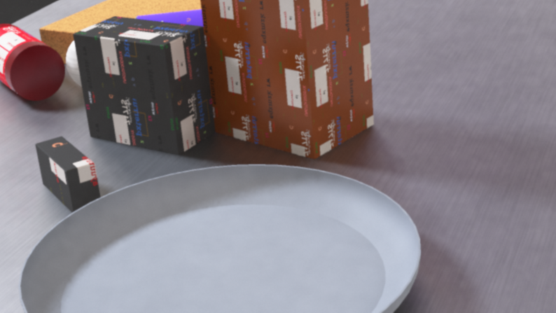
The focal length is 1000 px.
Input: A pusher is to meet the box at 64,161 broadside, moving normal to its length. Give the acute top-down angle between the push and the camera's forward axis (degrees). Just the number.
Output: 58
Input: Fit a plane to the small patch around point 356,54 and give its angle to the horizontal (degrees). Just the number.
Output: 90
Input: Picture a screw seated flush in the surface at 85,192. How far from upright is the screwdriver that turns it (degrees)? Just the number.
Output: 90
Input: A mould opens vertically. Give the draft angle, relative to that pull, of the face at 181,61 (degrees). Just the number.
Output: 0
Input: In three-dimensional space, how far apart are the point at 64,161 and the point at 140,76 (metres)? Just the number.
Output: 0.102
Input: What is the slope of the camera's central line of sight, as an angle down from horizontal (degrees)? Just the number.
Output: 24
